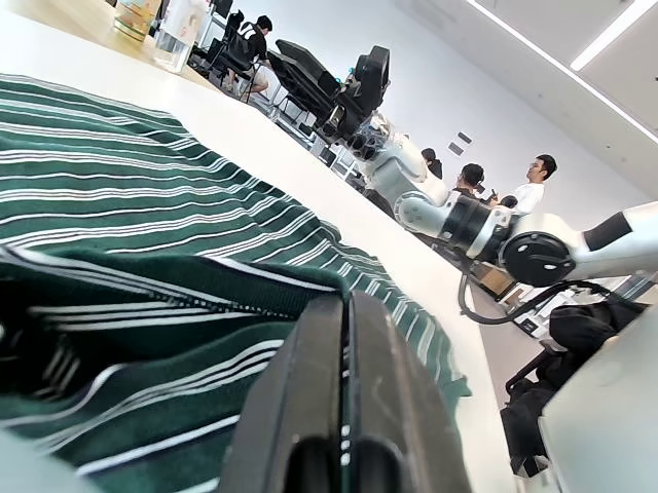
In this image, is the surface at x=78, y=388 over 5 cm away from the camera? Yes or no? yes
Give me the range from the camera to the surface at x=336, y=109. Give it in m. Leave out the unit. 0.325
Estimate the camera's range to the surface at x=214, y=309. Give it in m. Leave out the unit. 0.099
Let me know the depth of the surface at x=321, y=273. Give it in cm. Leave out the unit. 9.4
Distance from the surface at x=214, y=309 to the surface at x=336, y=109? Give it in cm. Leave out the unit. 29.1
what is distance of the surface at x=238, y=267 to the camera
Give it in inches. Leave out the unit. 3.9
